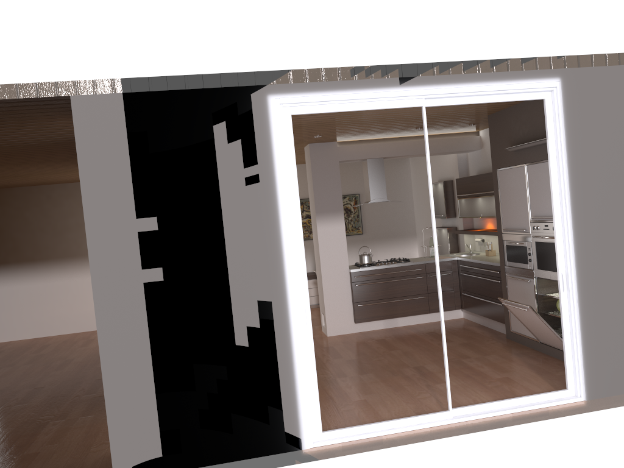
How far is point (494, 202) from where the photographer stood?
7095 mm

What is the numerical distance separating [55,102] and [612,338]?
4.69 meters

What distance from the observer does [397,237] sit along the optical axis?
10.8m

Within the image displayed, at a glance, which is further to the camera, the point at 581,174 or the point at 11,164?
the point at 11,164

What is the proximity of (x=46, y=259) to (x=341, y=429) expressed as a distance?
753 cm

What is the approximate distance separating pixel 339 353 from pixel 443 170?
12.7 feet

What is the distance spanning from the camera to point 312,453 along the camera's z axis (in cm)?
403

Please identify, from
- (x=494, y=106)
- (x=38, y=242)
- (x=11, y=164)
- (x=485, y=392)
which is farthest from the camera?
(x=38, y=242)

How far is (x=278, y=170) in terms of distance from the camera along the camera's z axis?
3.94 metres

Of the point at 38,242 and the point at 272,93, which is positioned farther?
the point at 38,242

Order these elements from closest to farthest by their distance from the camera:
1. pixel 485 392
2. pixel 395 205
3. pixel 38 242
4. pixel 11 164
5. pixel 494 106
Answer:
pixel 485 392 → pixel 494 106 → pixel 11 164 → pixel 38 242 → pixel 395 205

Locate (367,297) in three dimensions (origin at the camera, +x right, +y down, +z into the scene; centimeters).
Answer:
(78, 88, 758)

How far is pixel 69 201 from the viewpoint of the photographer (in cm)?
971

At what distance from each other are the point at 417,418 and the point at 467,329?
323 centimetres

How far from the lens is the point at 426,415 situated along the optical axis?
4213 mm

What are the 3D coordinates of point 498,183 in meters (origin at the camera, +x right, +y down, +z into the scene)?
(2.20, -0.59, 6.39)

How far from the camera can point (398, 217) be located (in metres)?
10.8

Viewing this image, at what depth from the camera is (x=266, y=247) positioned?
155 inches

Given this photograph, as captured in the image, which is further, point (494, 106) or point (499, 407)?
point (494, 106)

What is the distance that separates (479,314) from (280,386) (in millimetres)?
4152

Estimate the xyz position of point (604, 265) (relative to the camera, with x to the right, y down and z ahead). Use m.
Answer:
(2.40, 0.26, 4.42)

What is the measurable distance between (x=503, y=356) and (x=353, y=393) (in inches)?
72.4

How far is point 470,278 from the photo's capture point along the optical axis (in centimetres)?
744
